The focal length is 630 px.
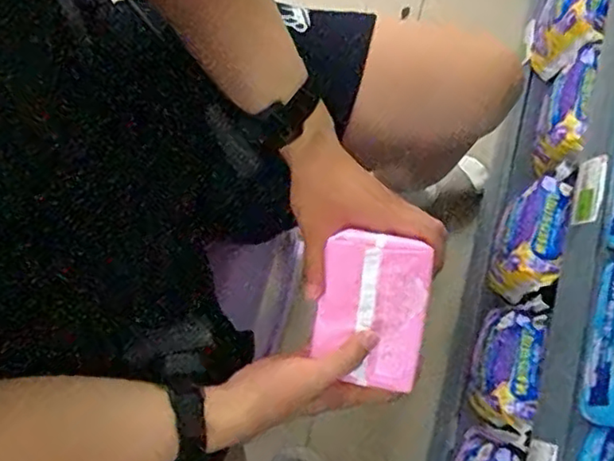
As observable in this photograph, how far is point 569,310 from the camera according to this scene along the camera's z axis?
730mm

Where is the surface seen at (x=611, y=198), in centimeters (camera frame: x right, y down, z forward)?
(32.3, -3.4, 66.5)

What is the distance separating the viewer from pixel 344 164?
1.727 ft

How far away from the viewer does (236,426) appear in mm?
480

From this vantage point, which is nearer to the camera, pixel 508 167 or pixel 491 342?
pixel 491 342

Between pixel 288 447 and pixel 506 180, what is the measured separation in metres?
0.551

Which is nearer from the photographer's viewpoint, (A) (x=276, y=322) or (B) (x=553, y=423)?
(B) (x=553, y=423)

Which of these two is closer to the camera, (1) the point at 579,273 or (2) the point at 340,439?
(1) the point at 579,273

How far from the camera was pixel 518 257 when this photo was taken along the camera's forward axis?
2.659 feet

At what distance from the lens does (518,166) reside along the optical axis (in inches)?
38.90

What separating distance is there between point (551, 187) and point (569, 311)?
178mm

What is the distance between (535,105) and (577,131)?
0.149 meters

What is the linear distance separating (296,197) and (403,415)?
54.6 centimetres

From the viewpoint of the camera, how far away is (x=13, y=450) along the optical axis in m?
0.416

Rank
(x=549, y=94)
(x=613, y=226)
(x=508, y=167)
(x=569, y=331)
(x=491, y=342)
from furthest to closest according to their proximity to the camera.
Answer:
1. (x=508, y=167)
2. (x=549, y=94)
3. (x=491, y=342)
4. (x=569, y=331)
5. (x=613, y=226)

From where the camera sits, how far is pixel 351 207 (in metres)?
0.514

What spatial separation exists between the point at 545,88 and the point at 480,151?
170 millimetres

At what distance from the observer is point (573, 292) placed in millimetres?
725

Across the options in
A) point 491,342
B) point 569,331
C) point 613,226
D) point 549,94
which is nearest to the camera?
point 613,226

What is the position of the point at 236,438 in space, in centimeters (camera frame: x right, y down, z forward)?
(-5.4, 15.9, 48.0)

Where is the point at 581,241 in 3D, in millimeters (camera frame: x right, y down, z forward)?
(311, 12, 709)

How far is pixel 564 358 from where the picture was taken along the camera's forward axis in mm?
735

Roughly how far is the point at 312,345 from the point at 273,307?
1.416 feet
